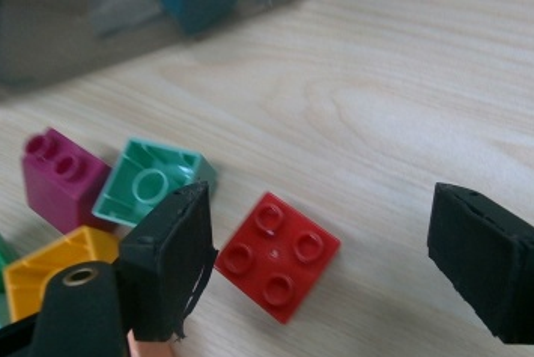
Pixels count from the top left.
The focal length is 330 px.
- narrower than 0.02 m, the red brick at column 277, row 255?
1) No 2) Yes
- 1
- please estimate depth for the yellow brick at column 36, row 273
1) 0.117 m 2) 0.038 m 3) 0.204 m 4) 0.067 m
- 1
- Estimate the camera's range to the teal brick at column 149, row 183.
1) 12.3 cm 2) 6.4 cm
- 1
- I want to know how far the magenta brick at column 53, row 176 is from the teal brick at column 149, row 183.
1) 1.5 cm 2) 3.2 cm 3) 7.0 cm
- 2
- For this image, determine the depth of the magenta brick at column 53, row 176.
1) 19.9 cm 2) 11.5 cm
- 2
